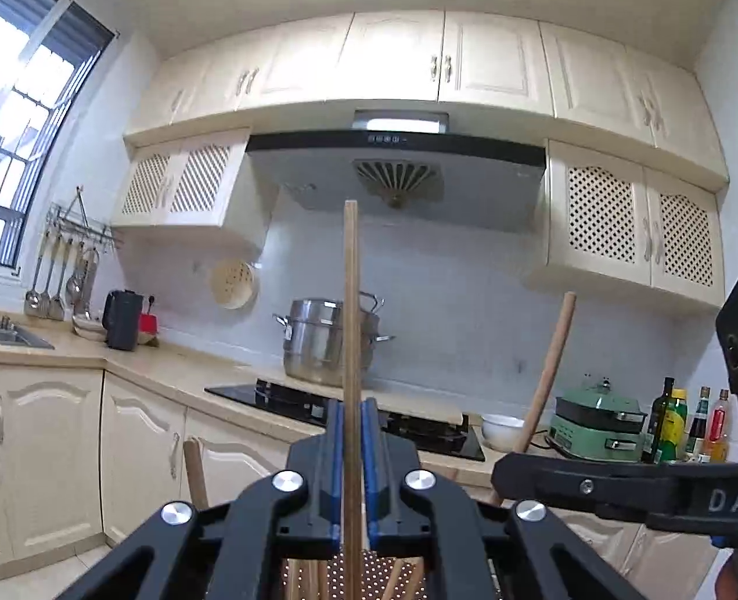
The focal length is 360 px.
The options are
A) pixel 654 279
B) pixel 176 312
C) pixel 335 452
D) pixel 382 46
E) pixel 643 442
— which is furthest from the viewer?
pixel 176 312

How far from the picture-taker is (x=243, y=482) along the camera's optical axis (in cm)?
76.0

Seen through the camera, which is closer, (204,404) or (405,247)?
(204,404)

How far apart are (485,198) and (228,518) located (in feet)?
3.801

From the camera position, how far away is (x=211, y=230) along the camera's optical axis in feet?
4.246

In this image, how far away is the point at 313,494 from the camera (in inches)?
2.95

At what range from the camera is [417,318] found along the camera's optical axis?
1.320 meters

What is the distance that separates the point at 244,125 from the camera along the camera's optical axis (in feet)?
4.140

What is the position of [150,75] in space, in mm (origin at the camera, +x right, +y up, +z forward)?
(-1131, 1227, 1372)

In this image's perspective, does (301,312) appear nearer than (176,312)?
Yes

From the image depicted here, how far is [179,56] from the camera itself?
1377 millimetres

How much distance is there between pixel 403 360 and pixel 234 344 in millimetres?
730

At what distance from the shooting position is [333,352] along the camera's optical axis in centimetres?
99.7

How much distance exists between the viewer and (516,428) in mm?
811

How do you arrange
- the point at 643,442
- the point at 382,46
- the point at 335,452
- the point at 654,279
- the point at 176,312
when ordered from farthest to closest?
the point at 176,312
the point at 382,46
the point at 654,279
the point at 643,442
the point at 335,452

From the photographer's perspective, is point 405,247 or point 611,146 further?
point 405,247

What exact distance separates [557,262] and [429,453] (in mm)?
631

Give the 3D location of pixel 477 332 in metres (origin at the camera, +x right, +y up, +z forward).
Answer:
(0.394, -0.114, 1.260)

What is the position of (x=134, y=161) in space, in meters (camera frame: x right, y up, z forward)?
(-1.169, 0.724, 1.442)

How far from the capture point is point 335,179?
121.1 centimetres

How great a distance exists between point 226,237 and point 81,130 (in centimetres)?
93.7

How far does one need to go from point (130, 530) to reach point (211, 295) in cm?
107.7

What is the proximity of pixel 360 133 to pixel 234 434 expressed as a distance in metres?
0.858
